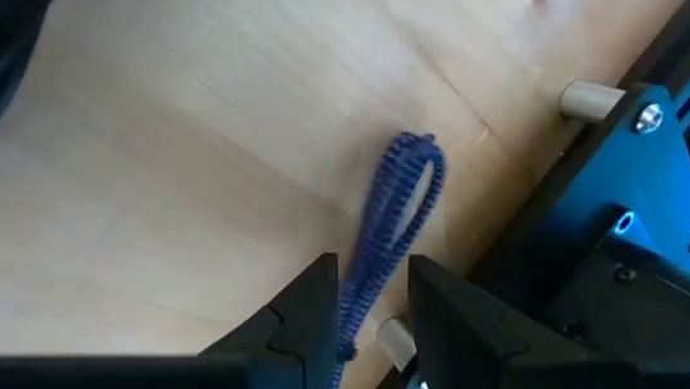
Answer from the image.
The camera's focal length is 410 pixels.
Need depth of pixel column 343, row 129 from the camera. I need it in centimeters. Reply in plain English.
Somewhere near 10.9 cm.
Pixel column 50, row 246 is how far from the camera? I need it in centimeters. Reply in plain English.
Around 8.8 cm.
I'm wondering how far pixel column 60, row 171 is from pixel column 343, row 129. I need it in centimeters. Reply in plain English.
6.4 cm
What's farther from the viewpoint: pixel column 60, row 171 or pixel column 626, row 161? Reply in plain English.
Pixel column 626, row 161, by depth.
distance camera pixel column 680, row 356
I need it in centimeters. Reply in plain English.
Its depth is about 10.4 cm.
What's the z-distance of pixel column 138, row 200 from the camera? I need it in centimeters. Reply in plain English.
Around 9.3 cm.
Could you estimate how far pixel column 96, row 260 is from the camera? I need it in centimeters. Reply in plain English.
9.4 cm.
